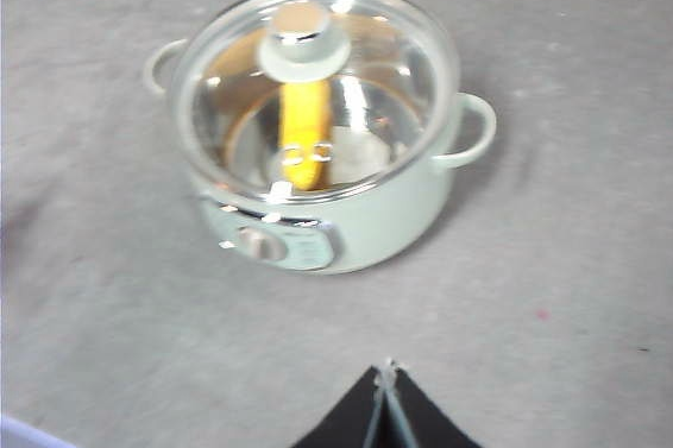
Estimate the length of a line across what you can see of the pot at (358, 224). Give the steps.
True size ≈ 23.9 cm
Opposite edges: (200, 198), (454, 46)
Size in the image = √((454 - 200)² + (198 - 46)²) = 296 px
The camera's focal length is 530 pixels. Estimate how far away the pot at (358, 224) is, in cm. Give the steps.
Depth = focal length · true size / size in the image = 530 · 23.9 / 296 = 42.8 cm
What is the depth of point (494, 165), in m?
0.556
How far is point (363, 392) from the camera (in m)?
0.111
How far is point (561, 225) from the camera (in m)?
0.522
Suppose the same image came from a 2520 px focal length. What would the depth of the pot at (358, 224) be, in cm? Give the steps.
Depth = focal length · true size / size in the image = 2520 · 23.9 / 296 = 203.5 cm
